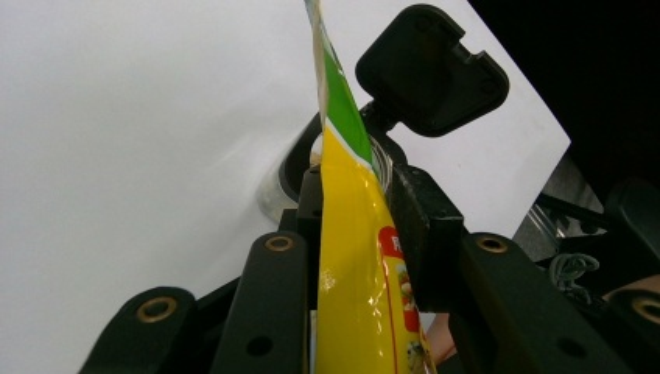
Where along the depth axis is the spot at (554,97), counting from the camera? (Unit: cm)

Close to 102.2 cm.

Of the two, the spot at (379,28) and the spot at (327,273), which one is farther back?

The spot at (379,28), it's more distant.

Please verify whether the lens is less than 70 cm from the spot at (609,206). Return a boolean.

True

Please tell me the depth of the spot at (624,198) as seen from the camera. (Unit: cm)

Close to 37.4 cm.

The spot at (279,123) — depth? (Unit: cm)

I'd estimate 29.1 cm.

What's the distance to the spot at (126,337) from the camera position? (Unit: cm)

Somewhere near 5.3 cm.

